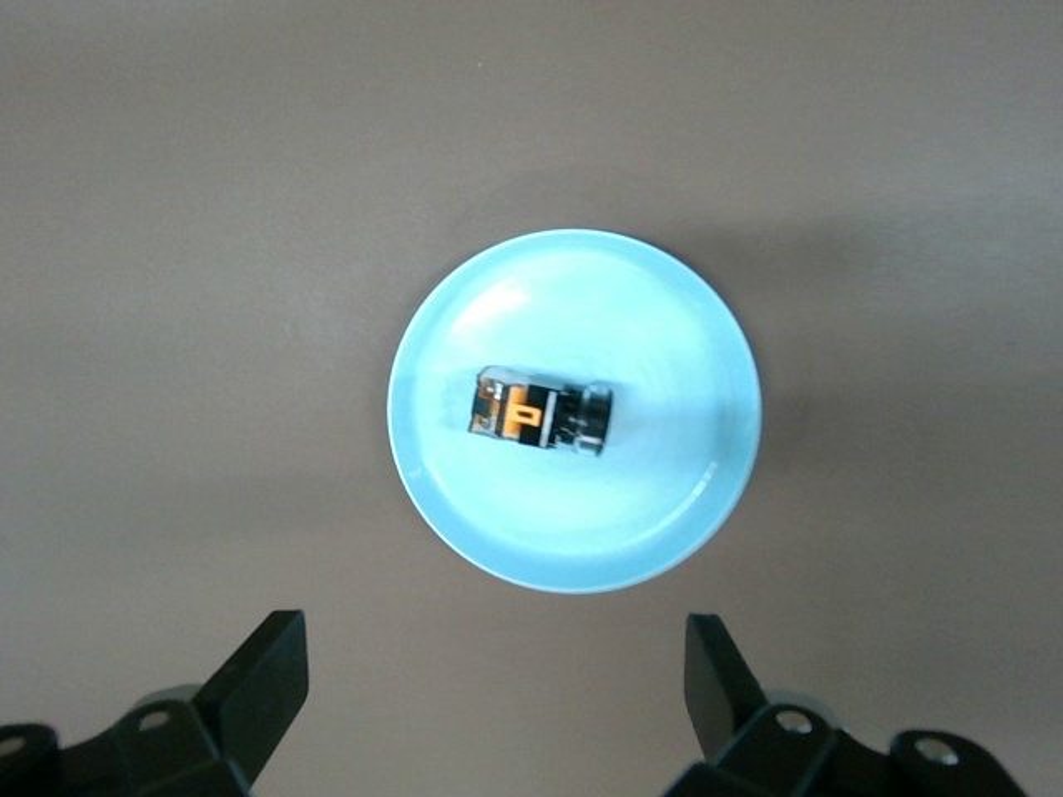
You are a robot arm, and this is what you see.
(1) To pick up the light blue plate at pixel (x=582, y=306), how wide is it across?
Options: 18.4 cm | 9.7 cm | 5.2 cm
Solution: 18.4 cm
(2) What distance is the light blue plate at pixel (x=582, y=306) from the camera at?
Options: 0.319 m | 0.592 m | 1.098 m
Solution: 0.319 m
